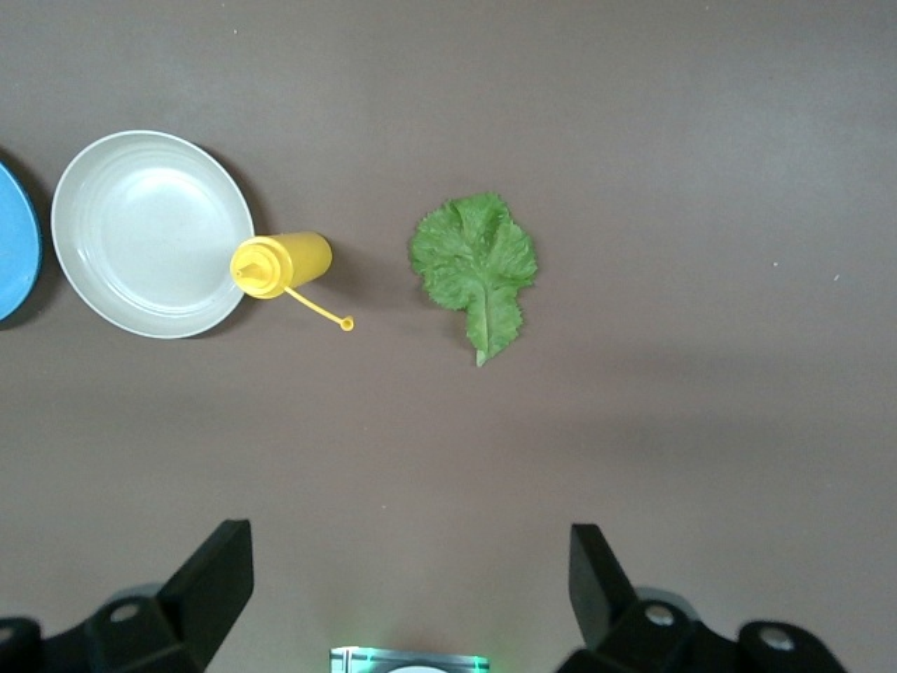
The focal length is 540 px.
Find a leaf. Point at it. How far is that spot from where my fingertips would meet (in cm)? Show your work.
Where the fingertips would meet: at (416, 536), depth: about 16.4 cm
Leaf: at (471, 255), depth: about 52.5 cm
Forward = object depth - fingertip depth = 52.5 - 16.4 = 36.1 cm
Right of the fingertips: about 3.0 cm
Down from the fingertips: about -14.0 cm
Straight-line distance = sqrt(forward^2 + right^2 + down^2) = sqrt(36.1^2 + 3.0^2 + (-14.0)^2) = 38.8 cm
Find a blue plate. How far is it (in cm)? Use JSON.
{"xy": [20, 230], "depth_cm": 53.1}
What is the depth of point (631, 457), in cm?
59.3
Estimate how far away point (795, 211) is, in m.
0.53
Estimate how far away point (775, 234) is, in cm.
53.3
